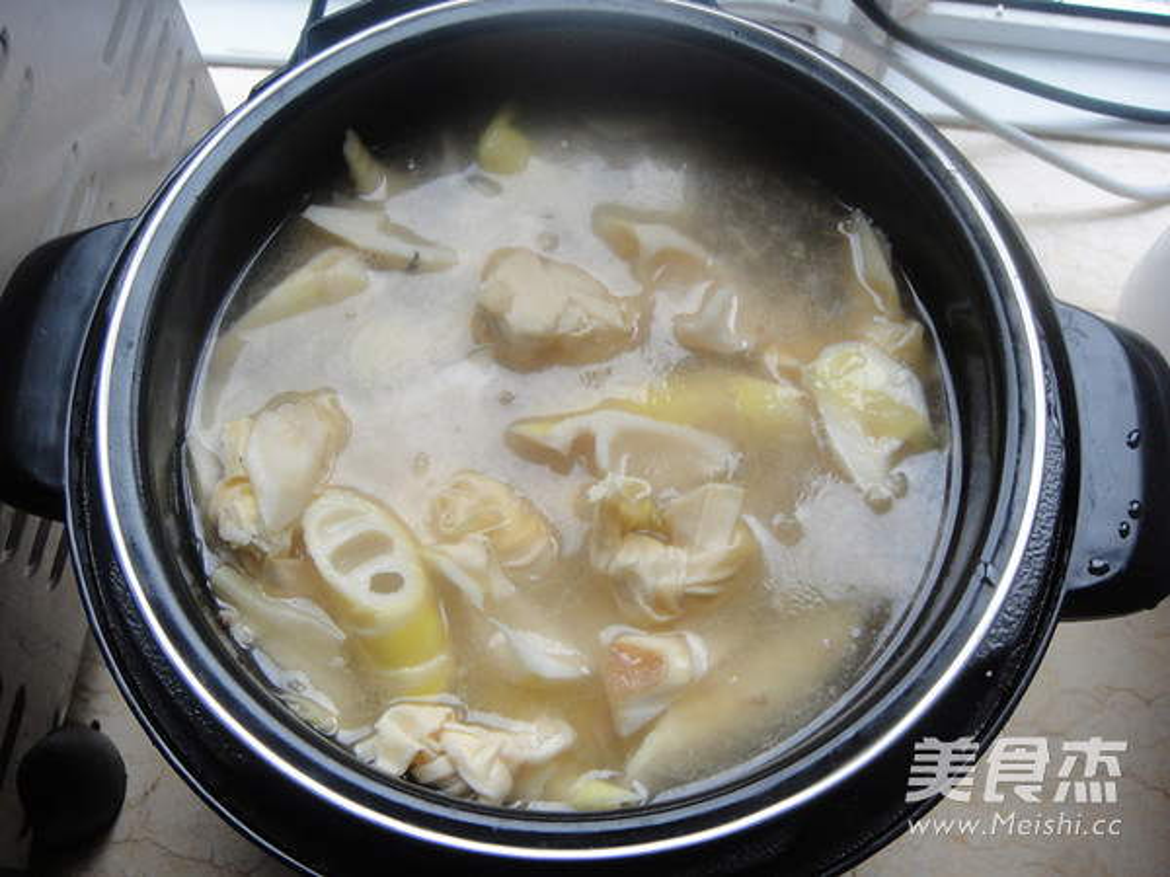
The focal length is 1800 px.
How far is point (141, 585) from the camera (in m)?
0.453
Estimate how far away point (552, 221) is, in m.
0.553
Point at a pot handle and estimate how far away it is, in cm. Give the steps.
Pixel: (1116, 470)
Endpoints: (1112, 326), (1120, 610)
Apparent size = sqrt((1120 - 1112)^2 + (610 - 326)^2) = 284 px
Real size ≈ 7.5 cm
Distance from the camera = focal length * real size / apparent size = 1800 * 7.5 / 284 = 47.5 cm
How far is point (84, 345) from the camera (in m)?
0.480
